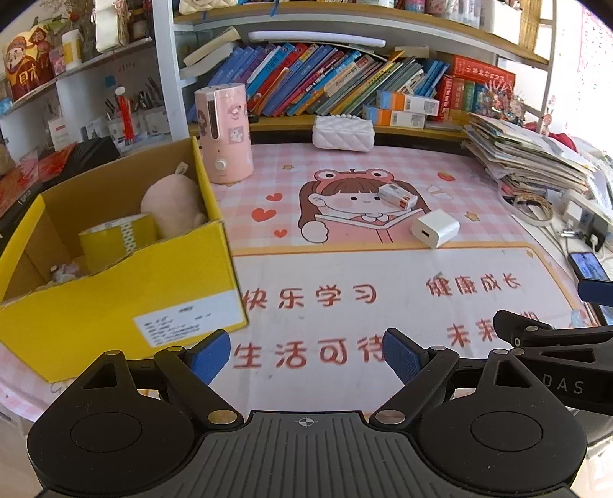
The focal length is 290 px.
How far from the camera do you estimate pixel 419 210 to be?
0.39m

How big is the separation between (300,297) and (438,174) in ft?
1.30

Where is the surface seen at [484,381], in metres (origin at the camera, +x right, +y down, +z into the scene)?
(0.051, 0.034, 0.067)

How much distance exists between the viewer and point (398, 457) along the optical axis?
46 mm

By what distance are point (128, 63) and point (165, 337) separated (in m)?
0.96

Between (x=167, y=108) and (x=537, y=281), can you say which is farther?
(x=167, y=108)

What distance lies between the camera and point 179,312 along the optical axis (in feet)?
0.67

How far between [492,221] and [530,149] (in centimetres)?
21.0

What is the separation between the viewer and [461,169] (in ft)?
1.71

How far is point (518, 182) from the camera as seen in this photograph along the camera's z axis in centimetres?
44.1

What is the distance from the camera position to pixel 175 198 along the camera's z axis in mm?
287

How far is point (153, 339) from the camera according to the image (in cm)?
20.9

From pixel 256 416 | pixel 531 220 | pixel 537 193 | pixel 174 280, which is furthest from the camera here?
pixel 537 193

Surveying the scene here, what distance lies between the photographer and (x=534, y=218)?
373 millimetres

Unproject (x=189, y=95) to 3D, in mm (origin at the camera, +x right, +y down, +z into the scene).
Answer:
(-280, -397, 545)

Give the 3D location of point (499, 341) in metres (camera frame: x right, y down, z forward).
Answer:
(0.192, 0.077, 0.232)

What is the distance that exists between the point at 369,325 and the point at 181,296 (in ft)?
0.54

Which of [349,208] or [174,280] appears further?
[349,208]

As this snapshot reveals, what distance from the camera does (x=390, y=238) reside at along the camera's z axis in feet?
1.13

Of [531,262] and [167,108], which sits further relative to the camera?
[167,108]

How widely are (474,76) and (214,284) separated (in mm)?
795

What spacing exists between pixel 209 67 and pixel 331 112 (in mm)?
311

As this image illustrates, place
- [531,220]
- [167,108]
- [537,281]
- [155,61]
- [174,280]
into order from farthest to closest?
[155,61]
[167,108]
[531,220]
[537,281]
[174,280]
